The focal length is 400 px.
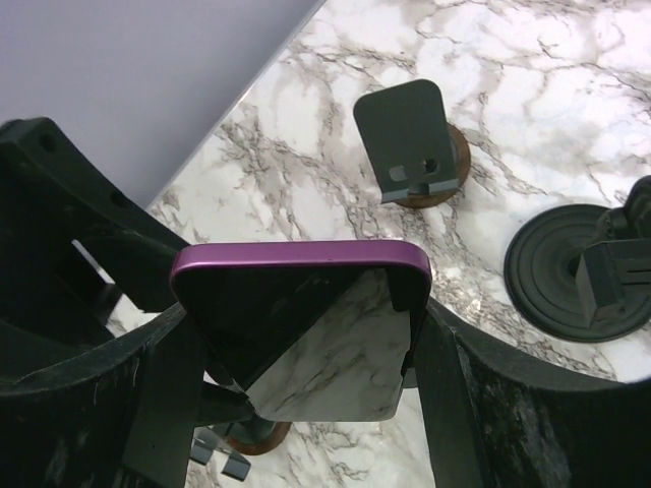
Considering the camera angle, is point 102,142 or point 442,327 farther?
point 102,142

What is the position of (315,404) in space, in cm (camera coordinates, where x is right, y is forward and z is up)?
(-0.5, 16.6, -6.6)

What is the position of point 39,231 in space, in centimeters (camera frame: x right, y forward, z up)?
(-11.6, 15.8, 0.6)

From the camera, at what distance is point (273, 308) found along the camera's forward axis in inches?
4.42

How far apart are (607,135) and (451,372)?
34.6 centimetres

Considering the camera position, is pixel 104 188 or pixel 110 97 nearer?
pixel 104 188

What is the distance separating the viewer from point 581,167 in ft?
1.121

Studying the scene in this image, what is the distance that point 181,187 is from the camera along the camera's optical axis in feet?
1.726

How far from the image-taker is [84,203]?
157 mm

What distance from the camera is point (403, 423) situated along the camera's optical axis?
1.155 feet

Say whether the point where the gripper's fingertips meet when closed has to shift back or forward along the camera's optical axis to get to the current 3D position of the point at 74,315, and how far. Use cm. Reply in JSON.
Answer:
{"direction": "forward", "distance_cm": 2.2}

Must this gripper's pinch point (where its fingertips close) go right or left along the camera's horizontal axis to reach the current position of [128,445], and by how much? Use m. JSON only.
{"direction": "left", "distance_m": 0.036}

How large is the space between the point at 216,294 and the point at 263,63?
1.724 ft

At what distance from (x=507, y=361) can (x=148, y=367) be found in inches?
3.13

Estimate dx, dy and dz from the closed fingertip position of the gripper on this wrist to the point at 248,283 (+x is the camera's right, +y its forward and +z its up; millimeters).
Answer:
(-15, -45, 10)

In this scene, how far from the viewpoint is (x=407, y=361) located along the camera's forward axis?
139mm

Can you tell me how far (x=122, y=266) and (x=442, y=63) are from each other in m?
0.377

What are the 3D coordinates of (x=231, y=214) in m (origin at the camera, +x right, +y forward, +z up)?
(-0.117, 0.483, 0.039)

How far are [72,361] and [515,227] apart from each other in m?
0.349

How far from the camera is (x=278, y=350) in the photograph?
0.130 m

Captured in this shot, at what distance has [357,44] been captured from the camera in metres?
0.465

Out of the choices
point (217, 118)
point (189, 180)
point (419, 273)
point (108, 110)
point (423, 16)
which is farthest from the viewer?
point (217, 118)

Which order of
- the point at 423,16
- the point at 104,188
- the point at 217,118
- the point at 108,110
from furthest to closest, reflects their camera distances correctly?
the point at 217,118 > the point at 108,110 > the point at 423,16 > the point at 104,188

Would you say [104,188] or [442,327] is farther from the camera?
[104,188]

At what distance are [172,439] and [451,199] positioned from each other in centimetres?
33.1

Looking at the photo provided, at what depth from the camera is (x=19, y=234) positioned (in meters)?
0.150

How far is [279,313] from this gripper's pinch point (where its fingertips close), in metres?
0.036
